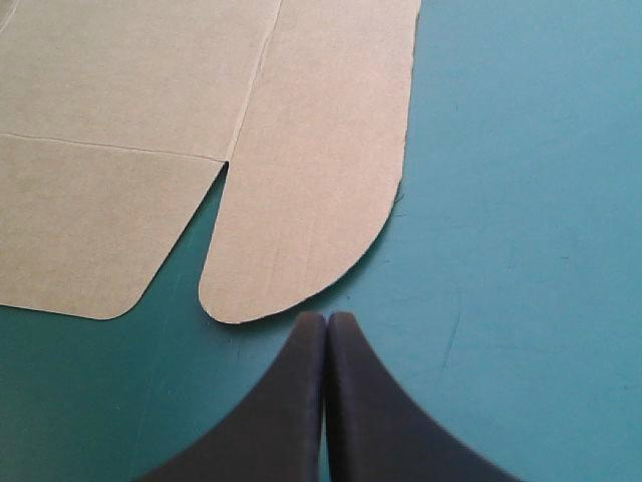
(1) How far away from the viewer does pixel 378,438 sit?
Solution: The camera sees pixel 378,438 at a depth of 7.0 cm.
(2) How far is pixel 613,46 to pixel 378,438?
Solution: The distance of pixel 613,46 from pixel 378,438 is about 30.3 cm.
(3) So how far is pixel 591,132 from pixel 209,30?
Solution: distance from pixel 591,132 to pixel 209,30 is roughly 22.5 cm
